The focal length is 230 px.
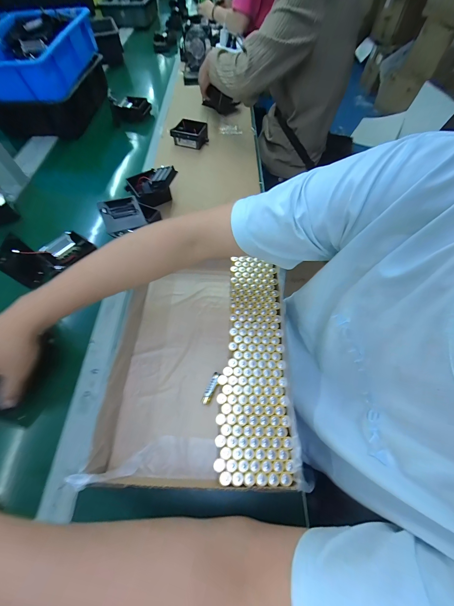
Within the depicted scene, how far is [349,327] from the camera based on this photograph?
274mm

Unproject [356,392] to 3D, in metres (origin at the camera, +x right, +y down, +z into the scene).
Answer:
(0.157, 0.108, 0.274)

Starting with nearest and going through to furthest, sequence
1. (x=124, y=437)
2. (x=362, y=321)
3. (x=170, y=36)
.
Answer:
(x=362, y=321)
(x=124, y=437)
(x=170, y=36)

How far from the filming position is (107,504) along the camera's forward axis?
26.6cm

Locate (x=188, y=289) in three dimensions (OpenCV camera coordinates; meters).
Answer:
(-0.076, -0.026, 0.447)

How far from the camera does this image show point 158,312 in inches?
16.74

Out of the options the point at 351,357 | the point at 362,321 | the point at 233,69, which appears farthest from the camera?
the point at 233,69

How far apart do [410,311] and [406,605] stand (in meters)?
0.202

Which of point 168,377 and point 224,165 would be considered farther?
point 224,165

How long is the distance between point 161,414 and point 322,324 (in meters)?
0.273

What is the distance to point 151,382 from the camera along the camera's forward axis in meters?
0.359

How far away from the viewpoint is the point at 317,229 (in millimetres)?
240

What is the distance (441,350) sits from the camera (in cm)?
16.8

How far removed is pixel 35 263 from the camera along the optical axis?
0.447 m

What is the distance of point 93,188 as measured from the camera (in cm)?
102.2

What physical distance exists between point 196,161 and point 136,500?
773 mm

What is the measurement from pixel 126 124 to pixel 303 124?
634 millimetres

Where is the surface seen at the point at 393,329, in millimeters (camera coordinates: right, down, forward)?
(155, 25, 211)

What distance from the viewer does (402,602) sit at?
15.3 cm

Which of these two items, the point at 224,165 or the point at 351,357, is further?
the point at 224,165

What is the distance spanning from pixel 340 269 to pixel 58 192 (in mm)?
1106

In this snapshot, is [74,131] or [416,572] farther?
[74,131]

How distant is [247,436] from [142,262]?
0.271 meters
